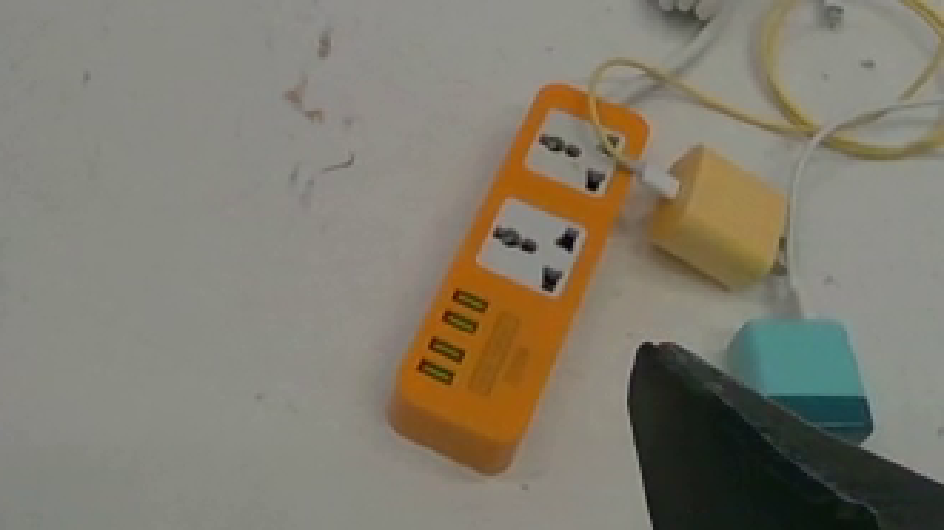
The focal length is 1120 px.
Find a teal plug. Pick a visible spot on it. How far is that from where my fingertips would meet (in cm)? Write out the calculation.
Where the fingertips would meet: at (313, 364), depth ≈ 14.8 cm
Teal plug: at (797, 363), depth ≈ 40.2 cm
Forward = object depth - fingertip depth = 40.2 - 14.8 = 25.4 cm
Right of the fingertips ≈ 16.1 cm
Down from the fingertips ≈ 4.2 cm
Total distance = √(forward² + right² + down²) = √(25.4² + 16.1² + 4.2²) = 30.4 cm
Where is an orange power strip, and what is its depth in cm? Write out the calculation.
Location: (491, 334)
Edge pixels: (459, 248), (578, 303)
Apparent span = √((578 - 459)² + (303 - 248)²) = 131 px
Physical span ≈ 4.8 cm
Distance = focal length · physical span / apparent span = 1120 · 4.8 / 131 = 41.0 cm
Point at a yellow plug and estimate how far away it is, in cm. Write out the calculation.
Location: (720, 220)
Edge pixels: (674, 194), (776, 250)
Apparent span = √((776 - 674)² + (250 - 194)²) = 116 px
Physical span ≈ 4.5 cm
Distance = focal length · physical span / apparent span = 1120 · 4.5 / 116 = 43.4 cm
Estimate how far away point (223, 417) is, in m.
0.408
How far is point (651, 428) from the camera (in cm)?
13.9
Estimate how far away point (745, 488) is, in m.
0.106
